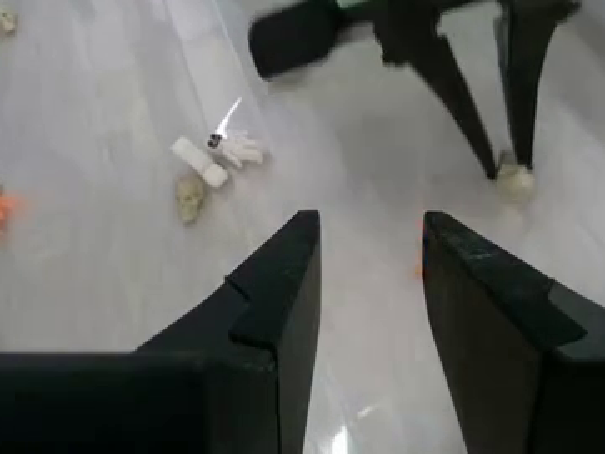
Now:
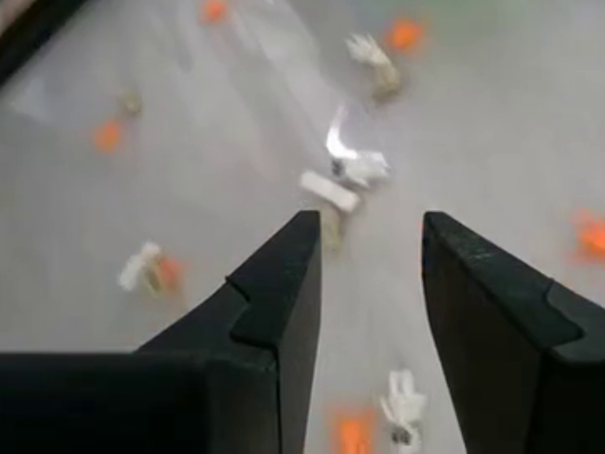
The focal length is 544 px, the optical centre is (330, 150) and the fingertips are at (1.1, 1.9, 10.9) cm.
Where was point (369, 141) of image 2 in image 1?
[253, 123]
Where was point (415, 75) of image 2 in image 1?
[318, 73]
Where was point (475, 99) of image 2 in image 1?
[368, 109]
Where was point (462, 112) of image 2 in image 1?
[352, 118]
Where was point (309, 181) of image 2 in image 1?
[181, 148]
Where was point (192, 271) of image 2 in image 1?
[29, 212]
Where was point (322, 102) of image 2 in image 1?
[214, 76]
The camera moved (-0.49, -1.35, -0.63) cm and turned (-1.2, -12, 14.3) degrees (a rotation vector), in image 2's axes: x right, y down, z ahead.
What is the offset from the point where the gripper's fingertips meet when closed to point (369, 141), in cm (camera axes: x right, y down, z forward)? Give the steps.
In image 1: (253, 123)
Lens distortion: small
Without the rotation = (253, 123) rotated by (1.2, 12, -14.3) degrees = (361, 118)
Shift in y = 118 - 141 = -23 px
Pixels from centre = 118 - 150 = -32 px
Depth = (focal length * move down - pixels from centre * move ahead) / shift = (544 * (-1.35) - (-32) * (-0.63)) / (-23) = (-734.4 - 20.16) / (-23) = -754.56 / (-23) = 32.8 cm
Right of the camera = (x - centre x) * depth / focal length = (369 - 330) * 32.8 / 544 = 2.4 cm
Down from the camera = (y - centre y) * depth / focal length = (141 - 150) * 32.8 / 544 = -0.5 cm
Offset = (right, down, depth) - fingertips = (2.4, -0.5, 32.8) - (1.1, 1.9, 10.9) = (1.3, -2.4, 21.9) cm
Between the fingers? no
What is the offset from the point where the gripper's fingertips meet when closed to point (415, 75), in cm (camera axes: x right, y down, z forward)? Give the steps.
In image 1: (318, 73)
Lens distortion: small
Without the rotation = (318, 73) rotated by (1.2, 12, -14.3) degrees = (411, 51)
Shift in y = 51 - 75 = -24 px
Pixels from centre = 51 - 150 = -99 px
Depth = (focal length * move down - pixels from centre * move ahead) / shift = (544 * (-1.35) - (-99) * (-0.63)) / (-24) = (-734.4 - 62.37) / (-24) = -796.77 / (-24) = 33.2 cm
Right of the camera = (x - centre x) * depth / focal length = (415 - 330) * 33.2 / 544 = 5.2 cm
Down from the camera = (y - centre y) * depth / focal length = (75 - 150) * 33.2 / 544 = -4.6 cm
Offset = (right, down, depth) - fingertips = (5.2, -4.6, 33.2) - (1.1, 1.9, 10.9) = (4.1, -6.5, 22.3) cm
Between the fingers? no
